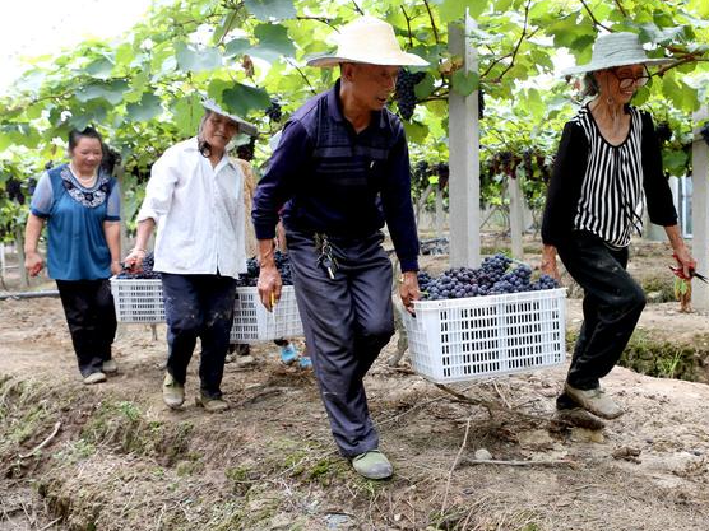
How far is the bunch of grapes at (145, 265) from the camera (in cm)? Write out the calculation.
Edge pixels: (117, 276), (159, 276)
True size ≈ 30.6 cm
Size in pixels = 159 − 117 = 42 px
Focal length ≈ 750 px
Depth = focal length × true size / size in pixels = 750 × 30.6 / 42 = 546.4 cm
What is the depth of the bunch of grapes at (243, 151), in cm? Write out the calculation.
Edge pixels: (250, 137), (250, 161)
True size ≈ 22.3 cm
Size in pixels = 161 − 137 = 24 px
Depth = focal length × true size / size in pixels = 750 × 22.3 / 24 = 696.9 cm
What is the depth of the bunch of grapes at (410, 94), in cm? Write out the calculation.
Edge pixels: (419, 71), (404, 119)
True size ≈ 30.4 cm
Size in pixels = √((419 − 404)² + (119 − 71)²) = 50 px
Depth = focal length × true size / size in pixels = 750 × 30.4 / 50 = 456.0 cm
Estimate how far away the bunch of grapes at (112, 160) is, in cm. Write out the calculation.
Edge pixels: (108, 145), (107, 173)
True size ≈ 32.0 cm
Size in pixels = √((108 − 107)² + (173 − 145)²) = 28 px
Depth = focal length × true size / size in pixels = 750 × 32.0 / 28 = 857.1 cm
